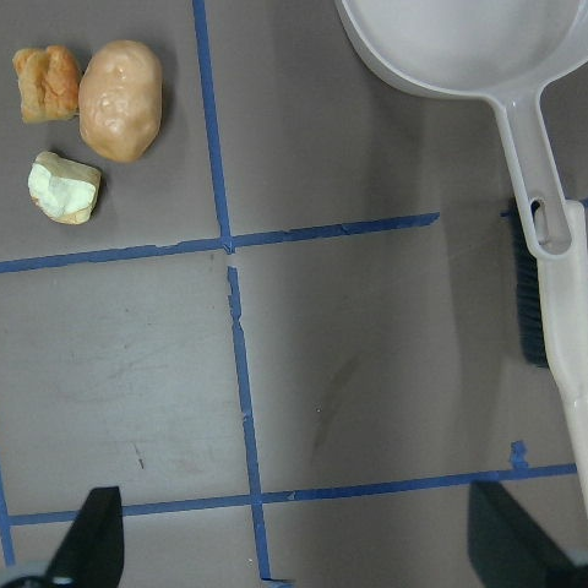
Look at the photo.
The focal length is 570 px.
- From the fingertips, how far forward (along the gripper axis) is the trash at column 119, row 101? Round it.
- ~29cm.
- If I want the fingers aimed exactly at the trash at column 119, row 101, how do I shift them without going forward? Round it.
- 11cm left; 17cm up.
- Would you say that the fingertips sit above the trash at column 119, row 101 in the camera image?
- No.
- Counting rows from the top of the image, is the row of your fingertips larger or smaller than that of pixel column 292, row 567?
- Smaller.
